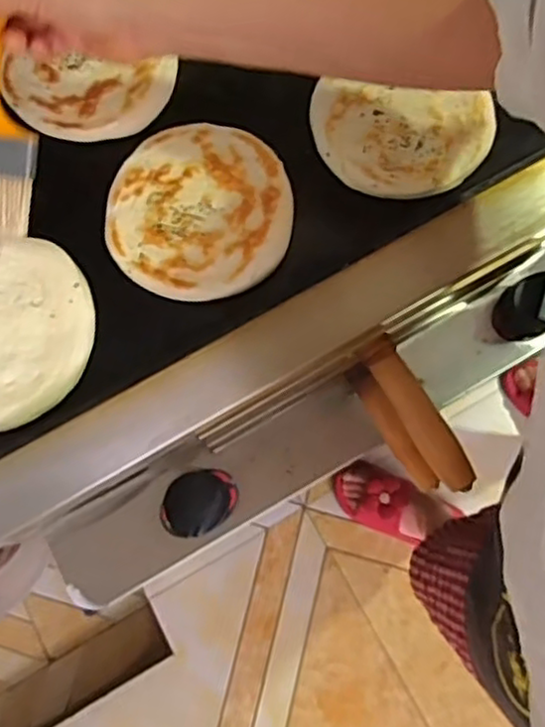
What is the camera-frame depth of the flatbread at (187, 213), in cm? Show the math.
Edge pixels: (105, 213), (294, 213)
Actual size parallel to the image plane ≈ 13.2 cm
Size in pixels = 294 − 105 = 189 px
Focal length ≈ 690 px
Distance = focal length × actual size ÷ size in pixels = 690 × 13.2 ÷ 189 = 48.2 cm
